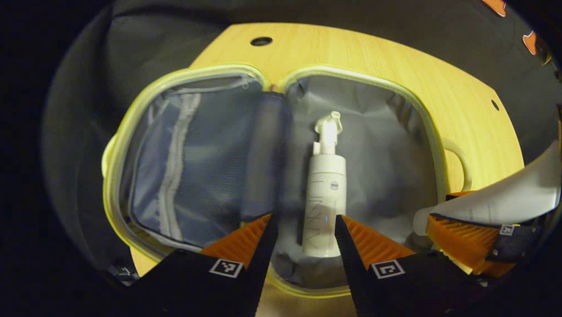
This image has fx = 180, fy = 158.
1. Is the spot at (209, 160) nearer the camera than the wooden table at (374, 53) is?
Yep
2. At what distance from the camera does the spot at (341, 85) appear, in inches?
9.3 in
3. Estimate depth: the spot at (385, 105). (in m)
0.246 m
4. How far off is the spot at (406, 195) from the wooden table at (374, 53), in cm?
39.0 cm
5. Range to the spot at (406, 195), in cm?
21.4 cm
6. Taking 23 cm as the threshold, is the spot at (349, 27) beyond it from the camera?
Yep
